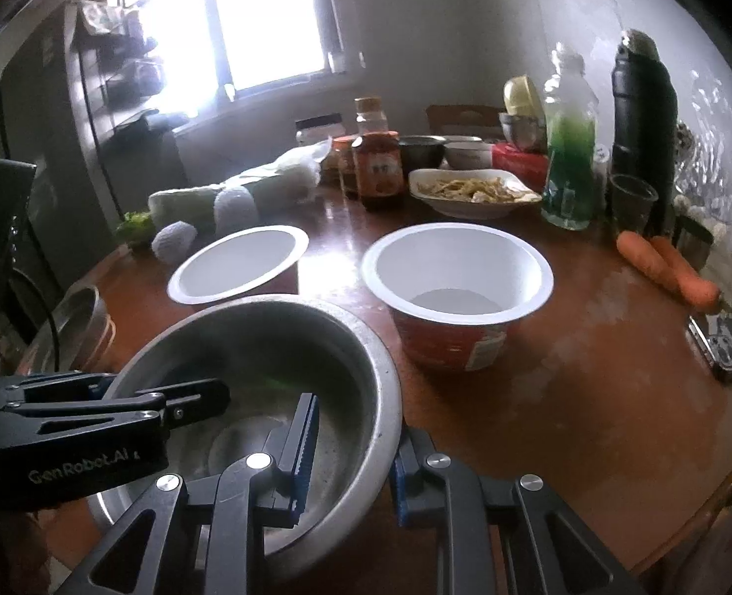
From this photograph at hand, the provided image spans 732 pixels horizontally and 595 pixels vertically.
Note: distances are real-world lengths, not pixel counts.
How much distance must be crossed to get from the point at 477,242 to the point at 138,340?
30.3cm

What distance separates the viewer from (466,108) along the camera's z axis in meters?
1.051

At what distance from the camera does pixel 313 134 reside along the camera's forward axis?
0.519 meters

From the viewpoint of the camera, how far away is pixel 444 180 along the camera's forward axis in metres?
0.419

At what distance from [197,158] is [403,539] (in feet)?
5.169

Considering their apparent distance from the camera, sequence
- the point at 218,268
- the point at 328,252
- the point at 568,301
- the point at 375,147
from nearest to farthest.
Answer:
the point at 568,301
the point at 218,268
the point at 328,252
the point at 375,147

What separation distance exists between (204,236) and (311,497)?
41.6cm

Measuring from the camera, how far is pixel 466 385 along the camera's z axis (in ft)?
0.521

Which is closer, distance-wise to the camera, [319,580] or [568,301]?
[319,580]

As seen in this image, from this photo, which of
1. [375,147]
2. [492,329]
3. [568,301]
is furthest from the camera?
[375,147]

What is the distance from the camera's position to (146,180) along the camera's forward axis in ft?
2.965

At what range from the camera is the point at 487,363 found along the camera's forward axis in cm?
16.1

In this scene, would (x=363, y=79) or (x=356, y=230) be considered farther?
(x=363, y=79)

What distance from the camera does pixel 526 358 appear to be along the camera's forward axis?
0.550 feet

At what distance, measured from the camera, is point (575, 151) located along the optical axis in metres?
0.255

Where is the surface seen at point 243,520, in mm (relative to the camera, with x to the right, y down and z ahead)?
(-27, 50, 51)

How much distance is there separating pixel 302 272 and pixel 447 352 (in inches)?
6.85

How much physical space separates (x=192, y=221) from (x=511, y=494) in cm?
49.3

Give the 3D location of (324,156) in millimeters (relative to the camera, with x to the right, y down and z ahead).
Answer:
(-57, -204, 406)

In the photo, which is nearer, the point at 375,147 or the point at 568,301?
the point at 568,301

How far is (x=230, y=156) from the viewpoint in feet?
4.037

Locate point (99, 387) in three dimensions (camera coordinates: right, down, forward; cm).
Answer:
(-13.9, 4.4, 10.8)

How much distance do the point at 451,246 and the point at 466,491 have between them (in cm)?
16.8
